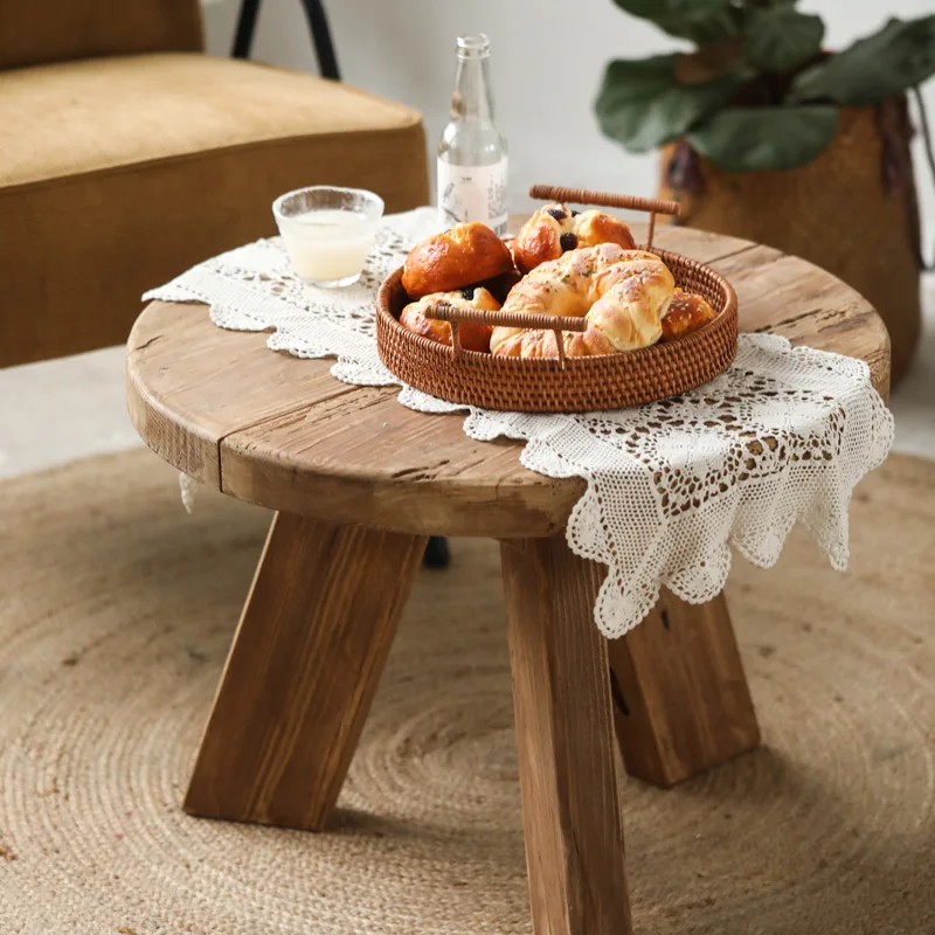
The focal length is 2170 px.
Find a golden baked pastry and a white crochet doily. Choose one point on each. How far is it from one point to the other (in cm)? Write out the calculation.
Golden baked pastry: pixel (595, 297), depth: about 171.2 cm
White crochet doily: pixel (623, 454), depth: about 162.2 cm
Offset across the image: about 12.5 cm
Depth offset = 171.2 - 162.2 = 9.0 cm
Total distance = sqrt(offset across the image^2 + depth offset^2) = sqrt(12.5^2 + 9.0^2) = 15.4 cm
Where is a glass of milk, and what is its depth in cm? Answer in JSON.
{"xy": [327, 231], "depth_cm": 194.3}
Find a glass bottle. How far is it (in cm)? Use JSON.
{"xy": [472, 145], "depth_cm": 200.6}
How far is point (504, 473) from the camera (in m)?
1.607
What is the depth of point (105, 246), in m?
2.308
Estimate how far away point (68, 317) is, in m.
2.322
